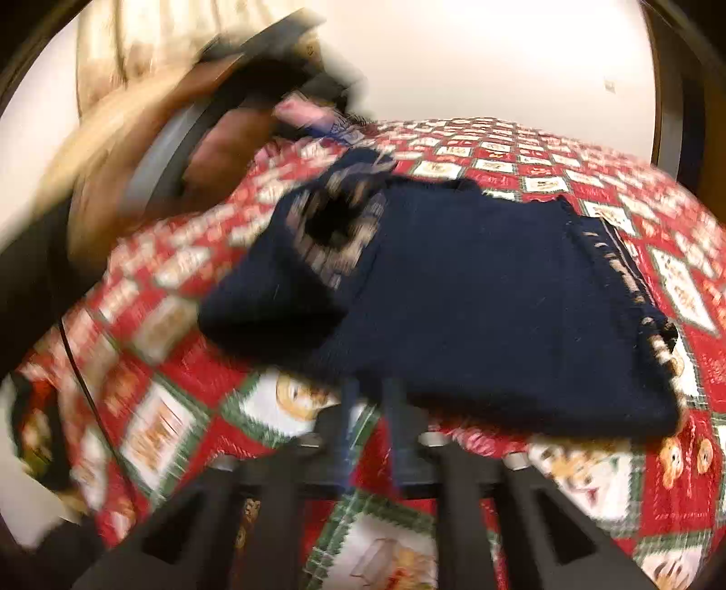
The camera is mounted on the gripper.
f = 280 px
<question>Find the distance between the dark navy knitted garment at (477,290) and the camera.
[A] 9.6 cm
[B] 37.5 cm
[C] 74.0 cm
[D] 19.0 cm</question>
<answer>[D]</answer>
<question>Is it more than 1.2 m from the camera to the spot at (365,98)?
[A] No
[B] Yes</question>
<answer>[B]</answer>
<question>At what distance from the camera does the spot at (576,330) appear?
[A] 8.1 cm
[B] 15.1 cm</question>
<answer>[B]</answer>
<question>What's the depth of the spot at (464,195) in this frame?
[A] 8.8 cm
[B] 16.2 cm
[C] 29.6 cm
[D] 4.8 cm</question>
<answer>[C]</answer>
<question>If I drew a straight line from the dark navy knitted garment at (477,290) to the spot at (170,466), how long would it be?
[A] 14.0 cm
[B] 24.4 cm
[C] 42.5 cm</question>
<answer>[B]</answer>
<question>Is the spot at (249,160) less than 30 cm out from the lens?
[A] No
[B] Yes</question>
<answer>[B]</answer>
